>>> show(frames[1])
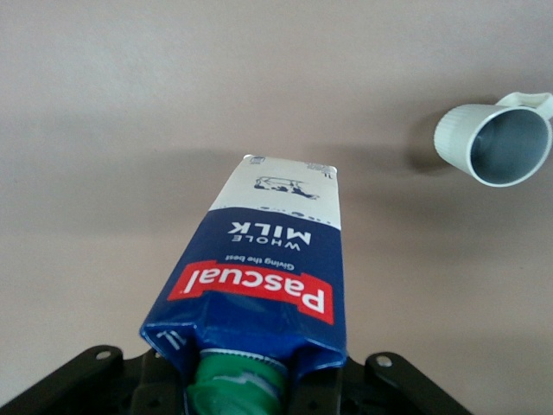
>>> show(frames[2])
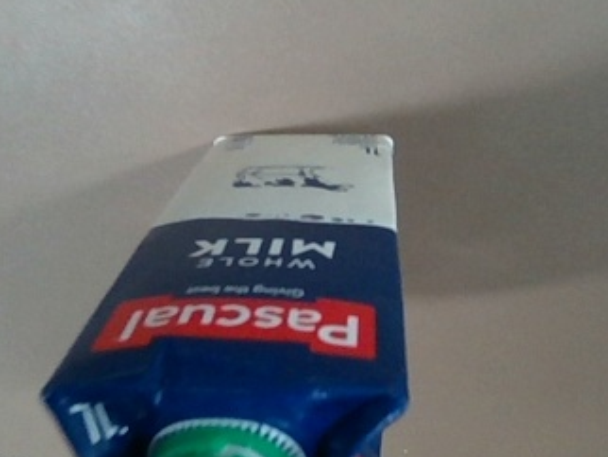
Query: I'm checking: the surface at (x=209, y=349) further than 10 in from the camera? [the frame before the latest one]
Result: Nope.
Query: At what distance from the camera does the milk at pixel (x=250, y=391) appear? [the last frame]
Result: It's roughly 5.1 in from the lens.
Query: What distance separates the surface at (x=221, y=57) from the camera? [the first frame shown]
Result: Around 15.9 in.
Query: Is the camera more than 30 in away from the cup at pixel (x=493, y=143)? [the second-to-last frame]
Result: Nope.
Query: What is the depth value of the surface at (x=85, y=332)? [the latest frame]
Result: 6.0 in, roughly.
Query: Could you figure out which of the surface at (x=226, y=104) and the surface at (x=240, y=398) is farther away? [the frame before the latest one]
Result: That's the surface at (x=226, y=104).
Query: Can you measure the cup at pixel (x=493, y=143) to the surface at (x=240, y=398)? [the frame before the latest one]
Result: Approximately 17.5 in.
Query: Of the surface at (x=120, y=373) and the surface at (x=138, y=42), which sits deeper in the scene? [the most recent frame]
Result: The surface at (x=138, y=42) is deeper.
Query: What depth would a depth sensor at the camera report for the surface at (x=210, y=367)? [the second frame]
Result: About 5.3 in.
